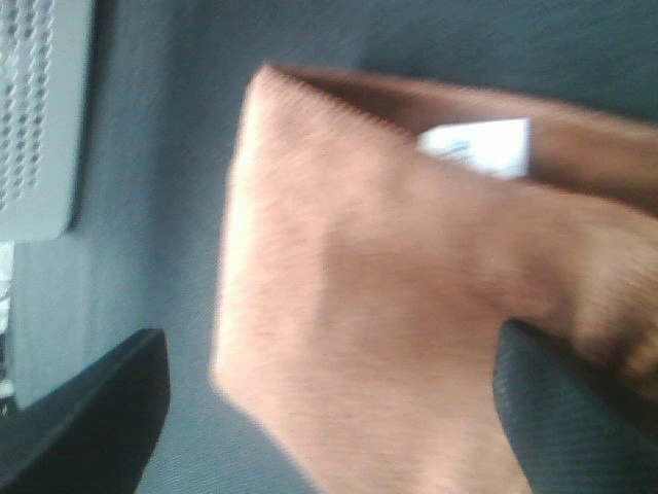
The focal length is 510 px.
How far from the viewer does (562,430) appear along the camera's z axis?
0.301 feet

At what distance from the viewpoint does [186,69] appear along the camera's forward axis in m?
0.269

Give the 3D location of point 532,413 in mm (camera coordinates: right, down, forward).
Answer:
(40, 37, 103)

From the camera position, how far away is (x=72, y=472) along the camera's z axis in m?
0.077

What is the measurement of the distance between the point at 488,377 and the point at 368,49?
11.4 centimetres

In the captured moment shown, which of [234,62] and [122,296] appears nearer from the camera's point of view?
[234,62]

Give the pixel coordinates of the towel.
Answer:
[360, 297]

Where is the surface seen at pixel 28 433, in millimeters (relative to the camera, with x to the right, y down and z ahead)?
(-44, 30, 75)

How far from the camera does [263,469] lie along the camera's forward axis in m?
0.237

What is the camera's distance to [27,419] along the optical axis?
81 mm

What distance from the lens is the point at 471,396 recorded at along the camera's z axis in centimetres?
12.8

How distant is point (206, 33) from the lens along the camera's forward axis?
10.01 inches

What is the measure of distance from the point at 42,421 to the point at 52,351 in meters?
0.411

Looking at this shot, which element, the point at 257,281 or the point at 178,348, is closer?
the point at 257,281

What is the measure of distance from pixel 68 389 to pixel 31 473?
0.022 meters

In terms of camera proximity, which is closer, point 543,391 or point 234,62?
point 543,391

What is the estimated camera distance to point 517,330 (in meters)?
0.110

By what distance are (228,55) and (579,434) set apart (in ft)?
0.696
